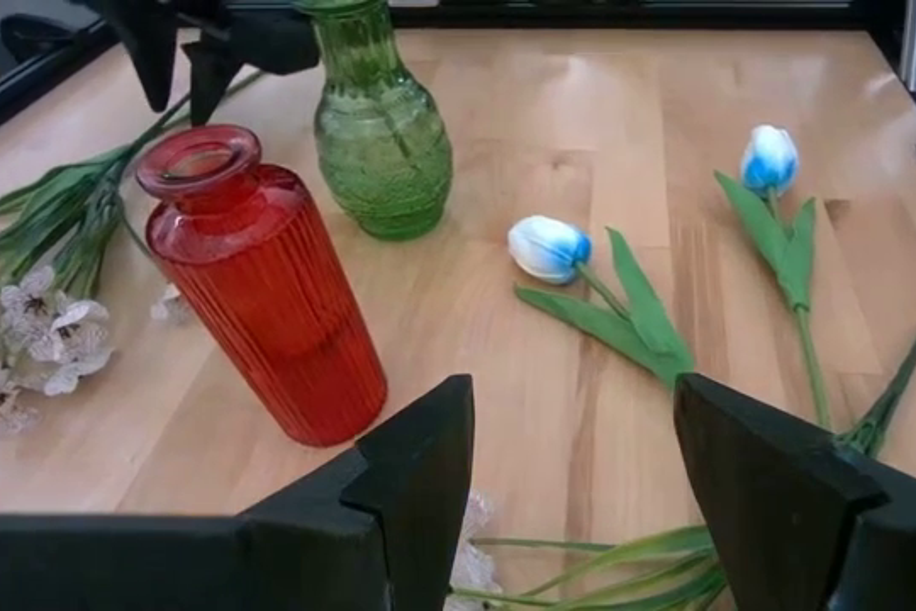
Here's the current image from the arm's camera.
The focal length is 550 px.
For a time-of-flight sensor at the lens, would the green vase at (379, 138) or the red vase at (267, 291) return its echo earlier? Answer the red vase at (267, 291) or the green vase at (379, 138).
the red vase
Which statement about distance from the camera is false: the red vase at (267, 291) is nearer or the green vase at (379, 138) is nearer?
the green vase is nearer
